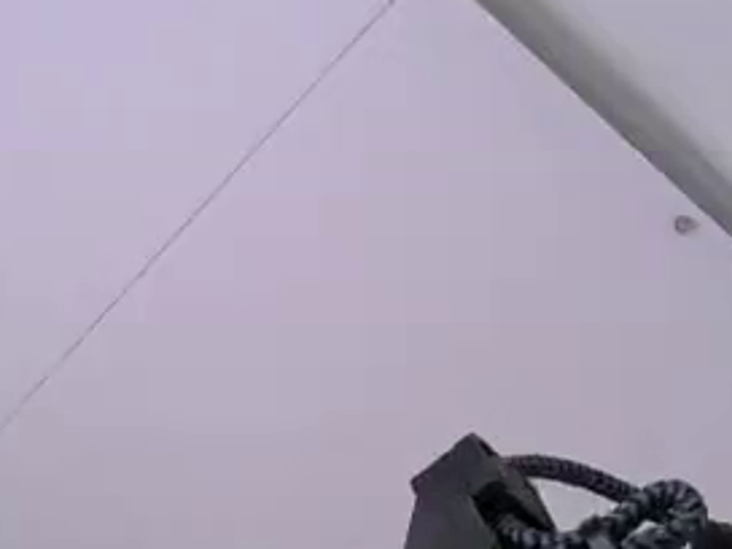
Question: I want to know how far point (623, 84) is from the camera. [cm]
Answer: 92.6 cm

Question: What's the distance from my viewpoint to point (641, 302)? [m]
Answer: 0.904 m

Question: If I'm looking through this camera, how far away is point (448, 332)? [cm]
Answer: 88.1 cm

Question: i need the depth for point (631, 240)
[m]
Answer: 0.909 m

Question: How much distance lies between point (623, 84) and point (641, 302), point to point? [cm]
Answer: 18.0 cm

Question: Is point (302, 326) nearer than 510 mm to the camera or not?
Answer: No

